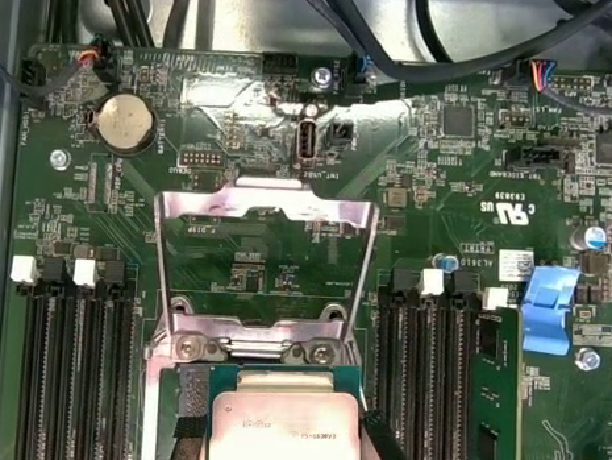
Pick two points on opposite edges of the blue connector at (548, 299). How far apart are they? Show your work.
Physical size ≈ 3.1 cm
Edges: (541, 353), (553, 267)
Apparent size = √((553 − 541)² + (353 − 267)²) = 87 px
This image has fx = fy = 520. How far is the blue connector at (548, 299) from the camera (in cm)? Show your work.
Distance = focal length × physical size ÷ apparent size = 520 × 3.1 ÷ 87 = 18.5 cm
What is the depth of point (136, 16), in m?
0.207
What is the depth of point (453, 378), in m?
0.182
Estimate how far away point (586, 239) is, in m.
0.183
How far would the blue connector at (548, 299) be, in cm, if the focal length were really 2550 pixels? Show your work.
Distance = focal length × physical size ÷ apparent size = 2550 × 3.1 ÷ 87 = 90.9 cm
